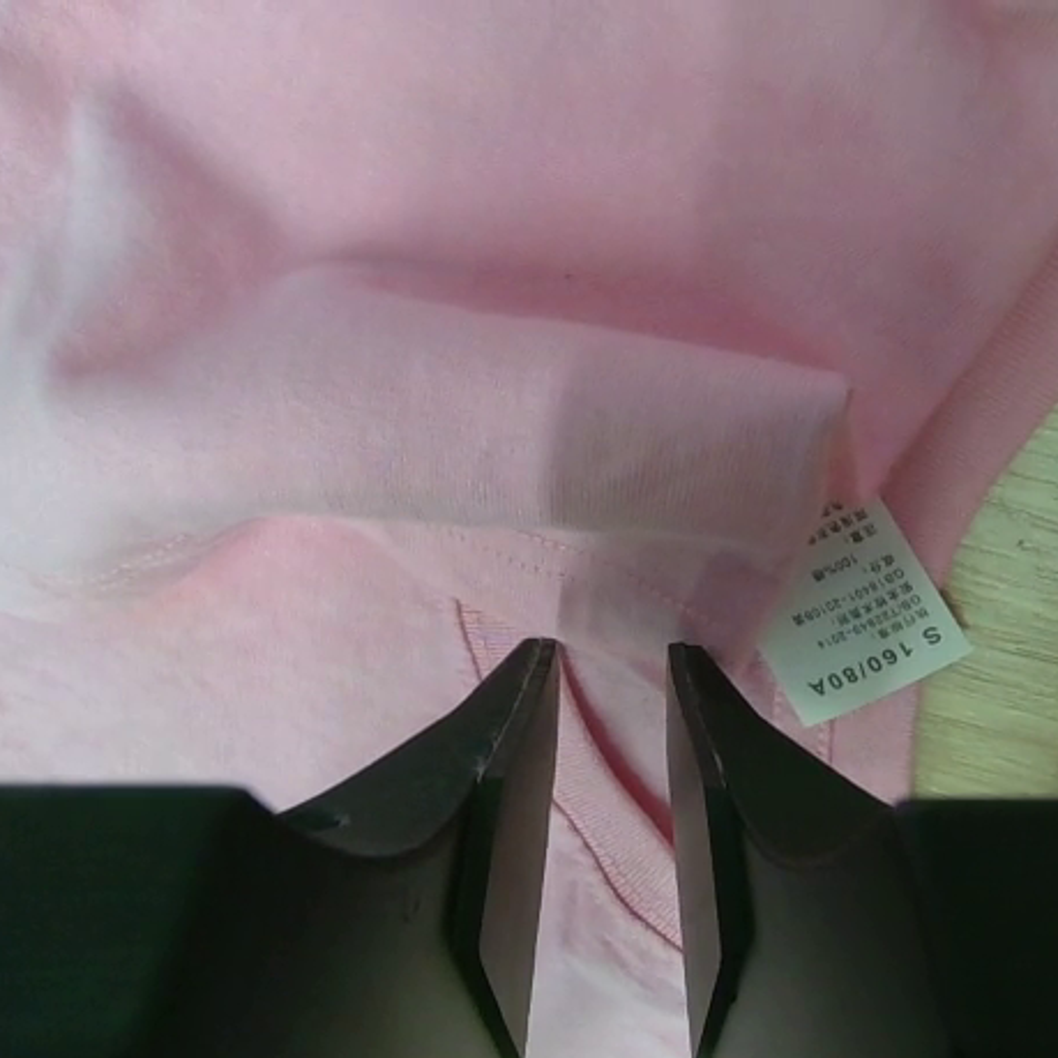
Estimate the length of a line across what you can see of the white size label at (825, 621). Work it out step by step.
Real size ≈ 3.0 cm
Edge pixels: (766, 656), (920, 567)
Size in the image = √((920 − 766)² + (656 − 567)²) = 178 px
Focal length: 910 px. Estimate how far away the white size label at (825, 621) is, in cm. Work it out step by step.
Depth = focal length × real size ÷ size in the image = 910 × 3.0 ÷ 178 = 15.3 cm
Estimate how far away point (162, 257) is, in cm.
13.8
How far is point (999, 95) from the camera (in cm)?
11.4
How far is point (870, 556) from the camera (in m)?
0.14
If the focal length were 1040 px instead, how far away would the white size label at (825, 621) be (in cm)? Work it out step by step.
Depth = focal length × real size ÷ size in the image = 1040 × 3.0 ÷ 178 = 17.5 cm
